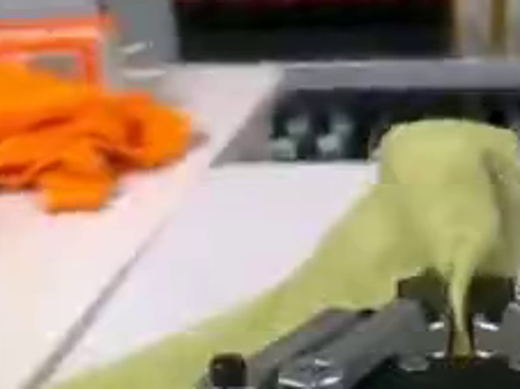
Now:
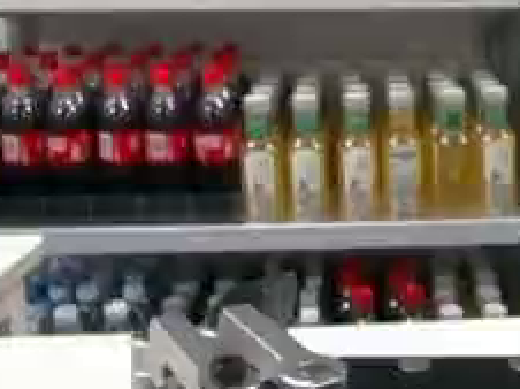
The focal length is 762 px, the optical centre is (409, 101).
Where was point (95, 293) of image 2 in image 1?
[305, 128]
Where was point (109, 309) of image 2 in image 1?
[321, 143]
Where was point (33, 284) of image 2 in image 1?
hidden
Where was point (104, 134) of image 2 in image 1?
out of view
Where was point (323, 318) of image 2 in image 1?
out of view
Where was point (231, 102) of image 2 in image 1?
out of view
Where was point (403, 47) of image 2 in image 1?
out of view
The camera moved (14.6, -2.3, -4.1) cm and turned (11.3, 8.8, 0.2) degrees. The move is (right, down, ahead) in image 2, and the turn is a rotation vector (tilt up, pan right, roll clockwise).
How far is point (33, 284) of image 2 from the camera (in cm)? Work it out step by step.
In image 1: hidden, so can't triangulate
Depth ~ 126.1 cm
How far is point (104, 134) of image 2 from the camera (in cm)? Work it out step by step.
In image 1: out of view, so can't triangulate
Depth ~ 110.2 cm
